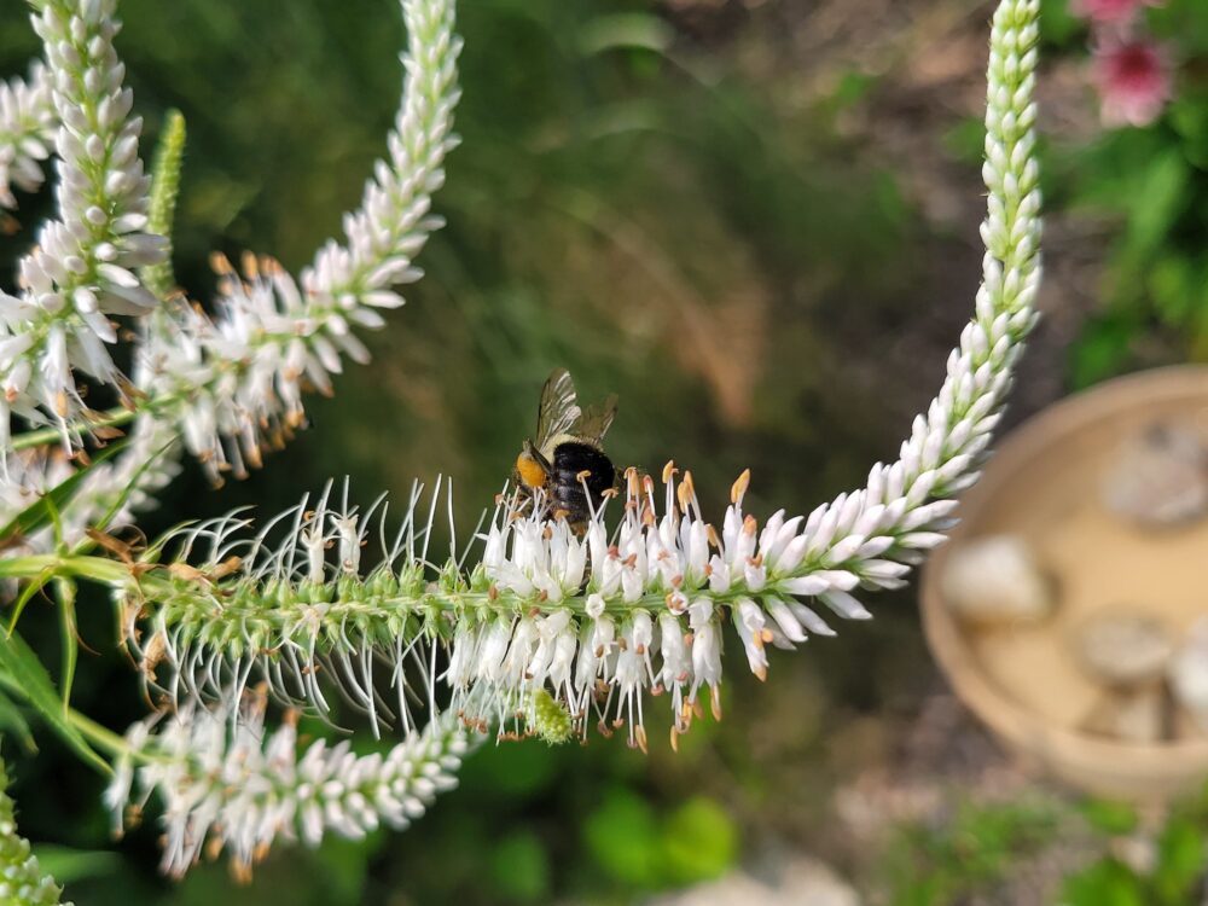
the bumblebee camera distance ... 25 cm
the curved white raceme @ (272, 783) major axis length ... 5 cm
